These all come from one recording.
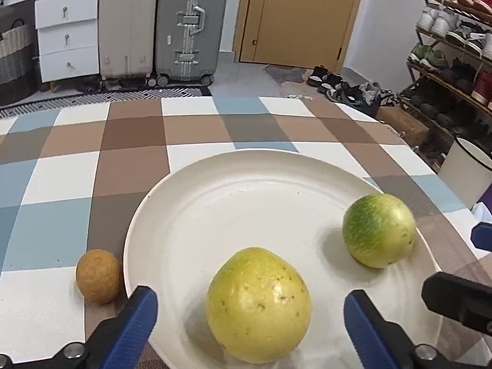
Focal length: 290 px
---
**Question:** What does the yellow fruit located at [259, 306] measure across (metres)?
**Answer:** 0.05

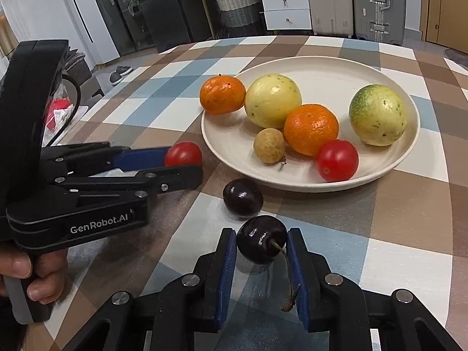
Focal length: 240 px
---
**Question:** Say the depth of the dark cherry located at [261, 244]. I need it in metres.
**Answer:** 0.12

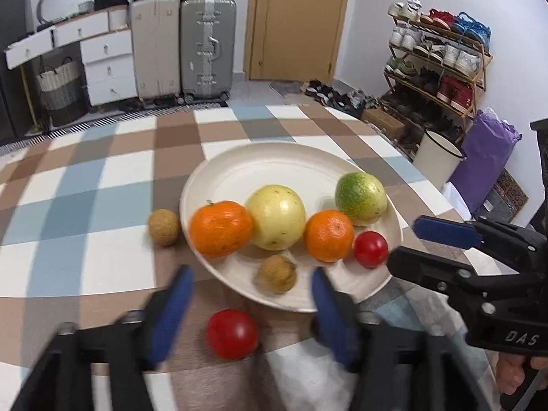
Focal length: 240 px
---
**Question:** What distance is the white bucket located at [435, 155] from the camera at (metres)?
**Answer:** 0.88

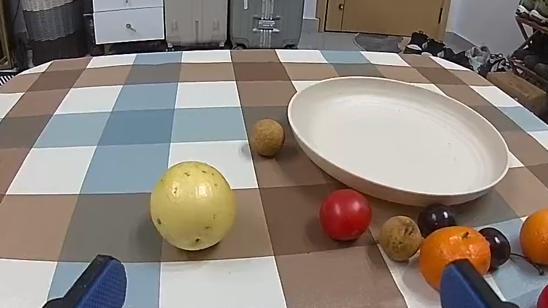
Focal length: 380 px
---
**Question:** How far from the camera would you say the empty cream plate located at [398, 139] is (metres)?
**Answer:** 0.34

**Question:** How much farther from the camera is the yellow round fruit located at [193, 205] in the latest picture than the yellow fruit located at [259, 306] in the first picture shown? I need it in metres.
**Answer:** 0.08

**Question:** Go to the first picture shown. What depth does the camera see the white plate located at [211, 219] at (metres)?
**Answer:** 0.20

